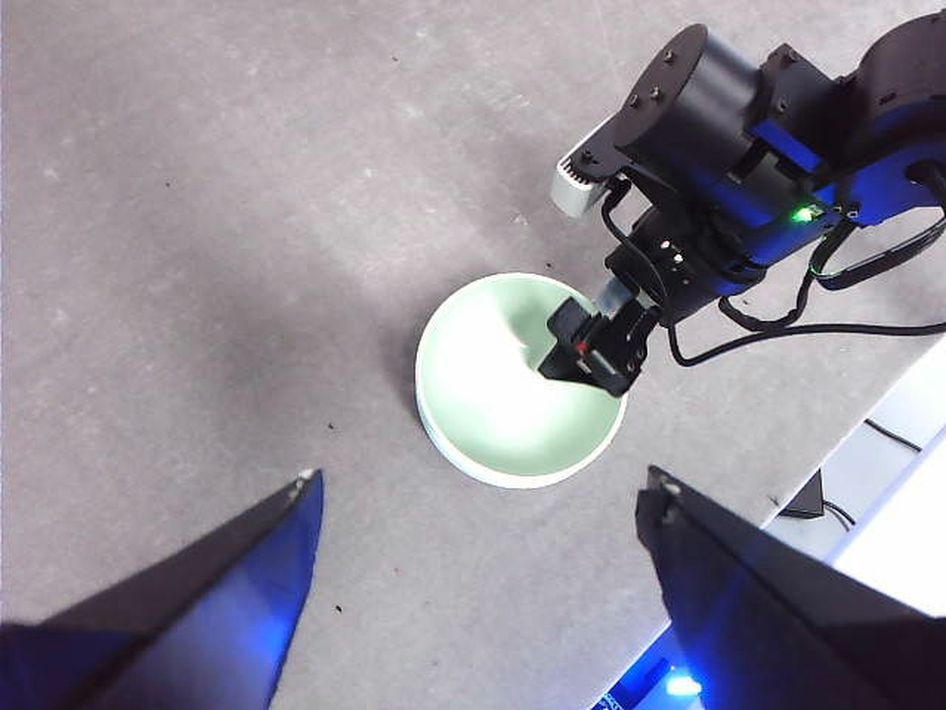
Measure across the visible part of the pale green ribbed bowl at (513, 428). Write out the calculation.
True size ≈ 14.7 cm
Opposite edges: (478, 281), (550, 482)
Apparent size = √((550 - 478)² + (482 - 281)²) = 214 px
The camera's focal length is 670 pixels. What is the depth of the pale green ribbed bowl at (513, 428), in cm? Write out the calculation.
Depth = focal length × true size / apparent size = 670 × 14.7 / 214 = 46.0 cm
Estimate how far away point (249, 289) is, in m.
0.514
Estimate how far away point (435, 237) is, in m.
0.549
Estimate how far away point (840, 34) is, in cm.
69.2
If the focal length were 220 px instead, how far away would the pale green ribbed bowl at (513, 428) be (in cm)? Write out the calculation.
Depth = focal length × true size / apparent size = 220 × 14.7 / 214 = 15.1 cm
